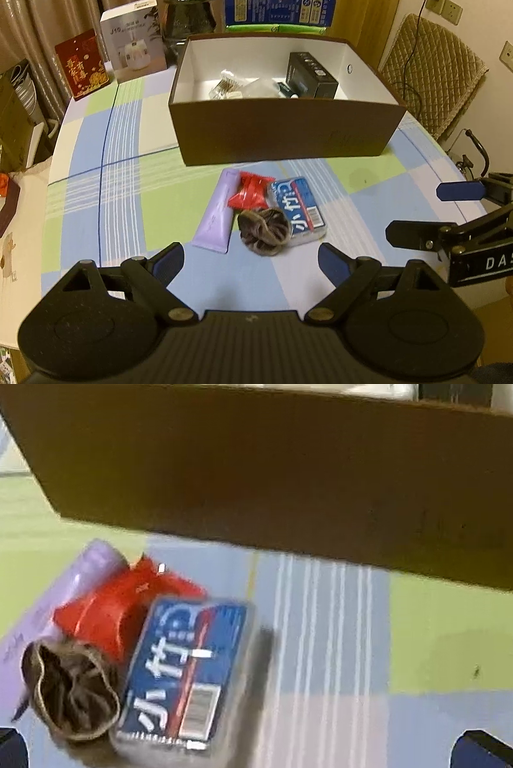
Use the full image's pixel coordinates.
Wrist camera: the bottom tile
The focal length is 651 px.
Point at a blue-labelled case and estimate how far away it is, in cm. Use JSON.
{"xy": [189, 683], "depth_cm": 29.1}
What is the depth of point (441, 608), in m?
0.325
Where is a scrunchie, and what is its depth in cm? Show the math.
Location: (72, 687)
Edges: (26, 694), (119, 689)
Size in pixels = sqrt((119 - 26)^2 + (694 - 689)^2) = 93 px
Real size: about 4.2 cm
Distance = focal length * real size / size in pixels = 651 * 4.2 / 93 = 29.4 cm
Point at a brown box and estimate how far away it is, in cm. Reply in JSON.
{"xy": [328, 492], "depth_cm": 31.2}
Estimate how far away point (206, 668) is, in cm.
29.4
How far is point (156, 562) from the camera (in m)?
0.368
